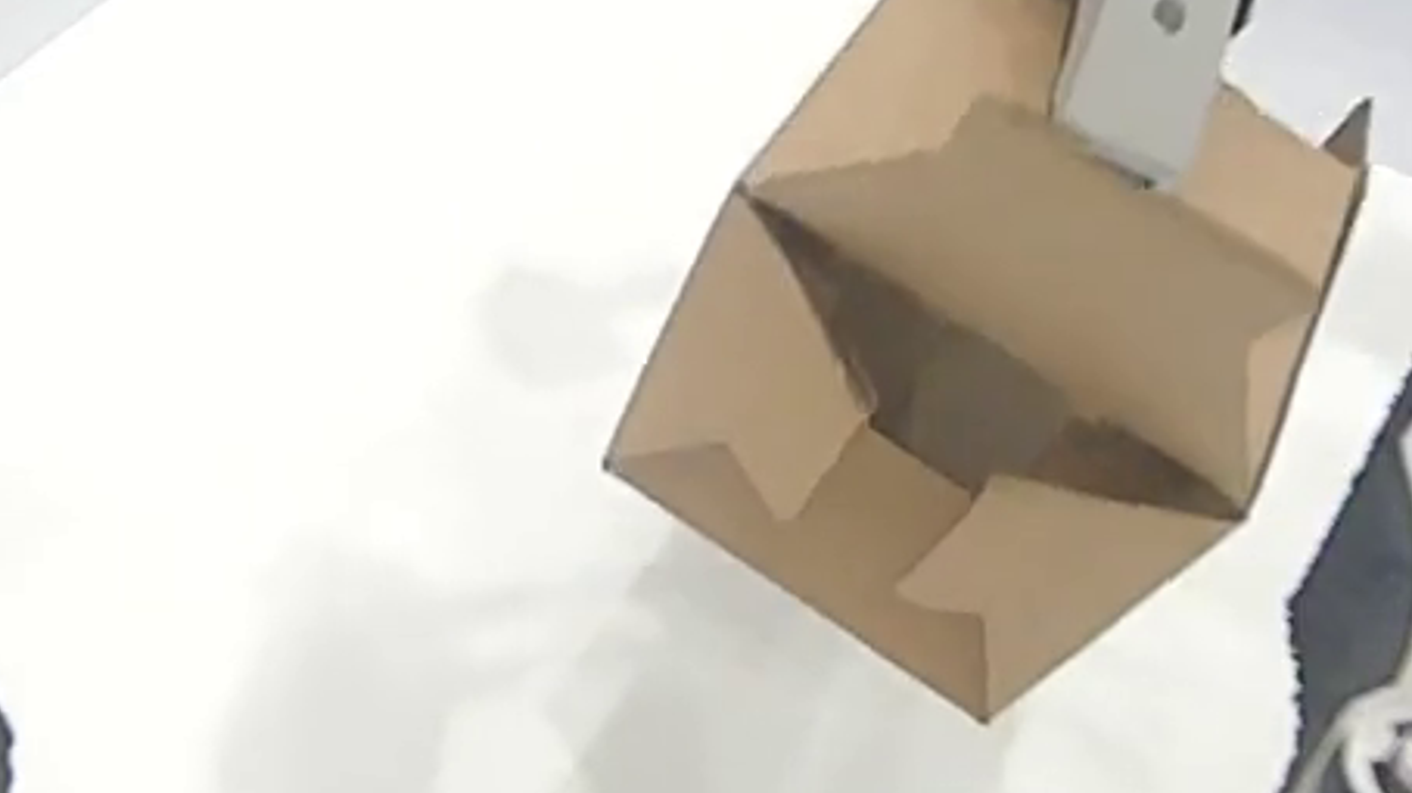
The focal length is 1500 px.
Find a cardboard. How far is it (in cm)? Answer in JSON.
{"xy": [962, 384], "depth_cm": 22.0}
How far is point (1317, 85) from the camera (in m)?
2.147
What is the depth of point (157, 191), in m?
0.412
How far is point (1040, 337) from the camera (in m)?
0.206
